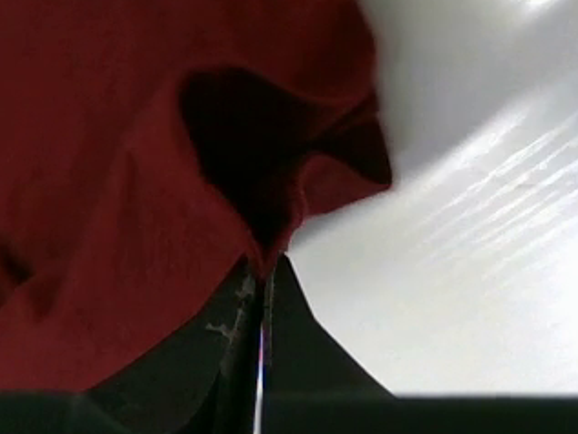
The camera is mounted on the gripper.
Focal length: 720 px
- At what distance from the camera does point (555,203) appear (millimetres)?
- The distance between the lens and point (555,203) is 179 millimetres.
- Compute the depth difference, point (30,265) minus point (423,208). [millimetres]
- Seen from the camera, point (30,265) lies further off than point (423,208) by about 137 millimetres.
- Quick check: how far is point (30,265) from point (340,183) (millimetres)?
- The distance of point (30,265) from point (340,183) is about 200 millimetres.
